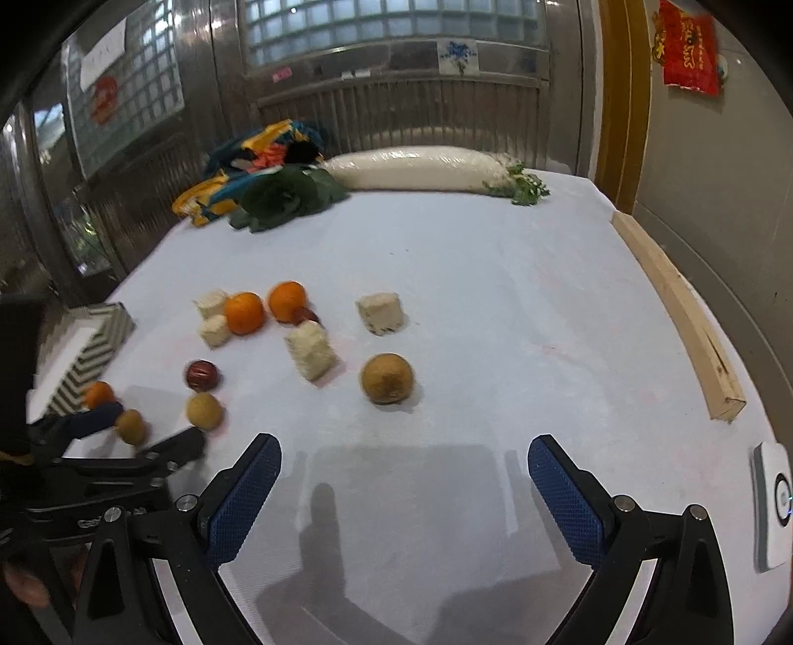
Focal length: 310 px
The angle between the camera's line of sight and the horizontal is 42 degrees.
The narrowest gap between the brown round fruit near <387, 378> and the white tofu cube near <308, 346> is 1 inch.
